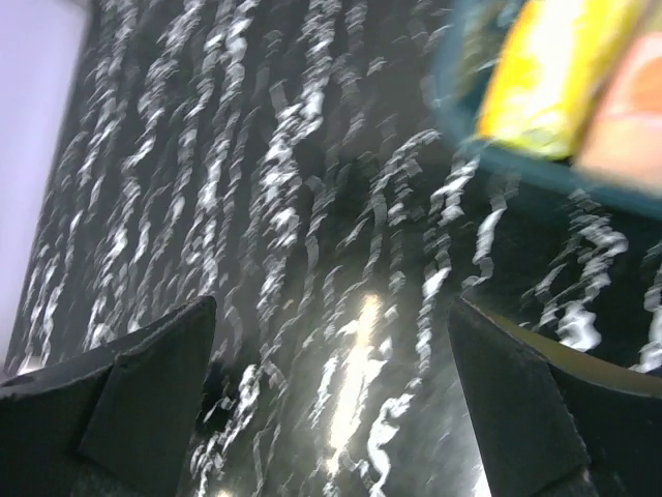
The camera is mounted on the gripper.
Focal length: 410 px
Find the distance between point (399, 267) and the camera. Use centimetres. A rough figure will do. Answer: Roughly 41 centimetres from the viewpoint.
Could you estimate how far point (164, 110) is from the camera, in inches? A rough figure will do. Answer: Approximately 24 inches.
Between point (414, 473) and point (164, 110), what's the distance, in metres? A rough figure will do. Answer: I get 0.58 metres.
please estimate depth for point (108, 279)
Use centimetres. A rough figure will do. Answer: It's 62 centimetres away.
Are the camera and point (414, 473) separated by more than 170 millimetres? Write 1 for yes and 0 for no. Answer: 1
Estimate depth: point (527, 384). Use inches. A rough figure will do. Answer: Somewhere near 3 inches.
